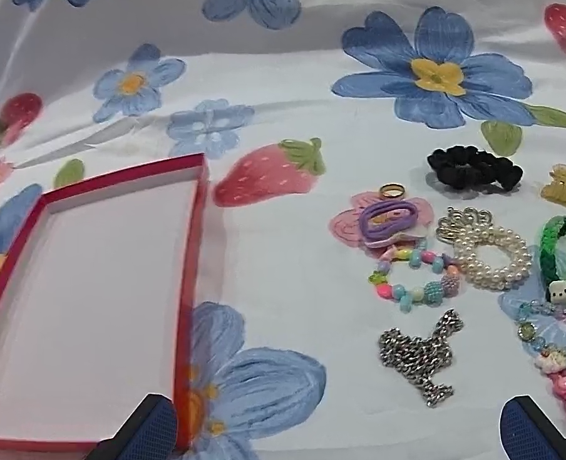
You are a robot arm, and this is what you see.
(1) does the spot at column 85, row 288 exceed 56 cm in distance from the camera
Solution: no
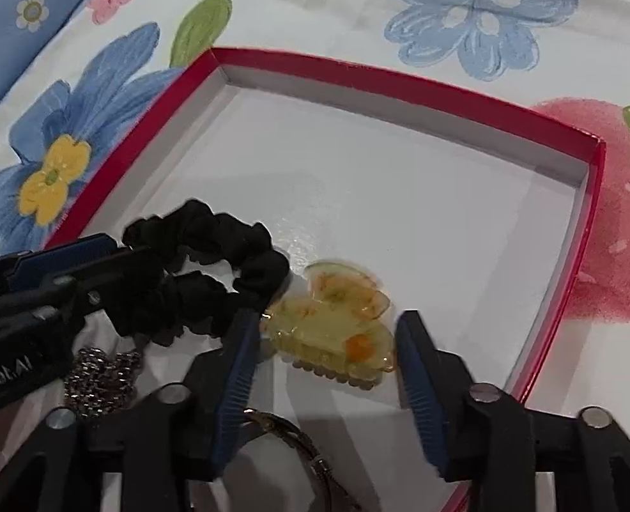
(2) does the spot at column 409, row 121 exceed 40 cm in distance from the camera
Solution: no
